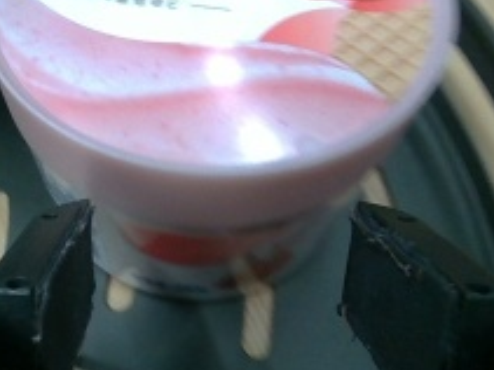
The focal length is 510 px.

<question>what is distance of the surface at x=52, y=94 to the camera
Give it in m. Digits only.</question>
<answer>0.088</answer>
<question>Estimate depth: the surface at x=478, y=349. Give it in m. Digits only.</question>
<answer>0.075</answer>
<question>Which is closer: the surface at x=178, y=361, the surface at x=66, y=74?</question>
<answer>surface at x=66, y=74</answer>
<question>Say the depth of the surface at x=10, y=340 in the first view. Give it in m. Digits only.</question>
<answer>0.063</answer>
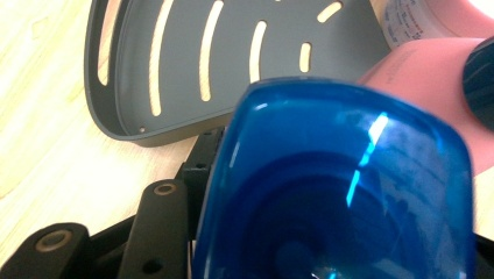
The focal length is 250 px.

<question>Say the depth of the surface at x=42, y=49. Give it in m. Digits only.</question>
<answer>0.205</answer>
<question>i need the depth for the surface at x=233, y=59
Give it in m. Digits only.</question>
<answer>0.201</answer>
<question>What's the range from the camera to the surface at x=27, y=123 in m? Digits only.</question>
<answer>0.198</answer>
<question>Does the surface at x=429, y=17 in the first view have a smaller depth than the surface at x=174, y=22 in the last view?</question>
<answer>Yes</answer>
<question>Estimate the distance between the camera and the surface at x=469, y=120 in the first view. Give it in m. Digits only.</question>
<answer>0.177</answer>
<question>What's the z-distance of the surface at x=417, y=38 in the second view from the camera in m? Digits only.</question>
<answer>0.175</answer>
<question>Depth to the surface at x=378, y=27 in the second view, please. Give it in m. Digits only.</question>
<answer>0.203</answer>
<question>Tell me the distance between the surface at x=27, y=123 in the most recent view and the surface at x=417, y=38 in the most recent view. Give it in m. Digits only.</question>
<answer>0.300</answer>
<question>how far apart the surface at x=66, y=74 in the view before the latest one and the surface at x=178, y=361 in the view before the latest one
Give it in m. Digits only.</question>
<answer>0.081</answer>
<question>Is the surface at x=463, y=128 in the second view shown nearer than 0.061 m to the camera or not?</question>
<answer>No</answer>
